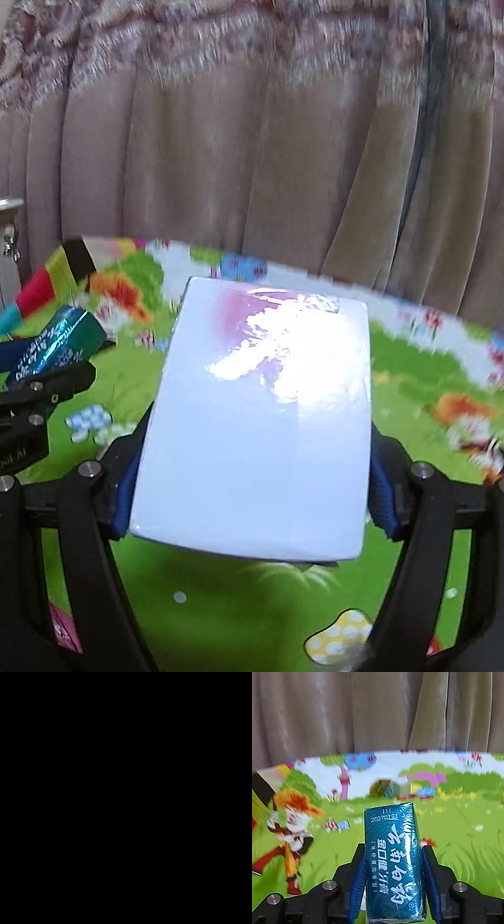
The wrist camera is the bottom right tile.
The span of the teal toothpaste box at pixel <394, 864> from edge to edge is three centimetres.
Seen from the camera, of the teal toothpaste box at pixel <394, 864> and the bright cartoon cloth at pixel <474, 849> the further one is the bright cartoon cloth.
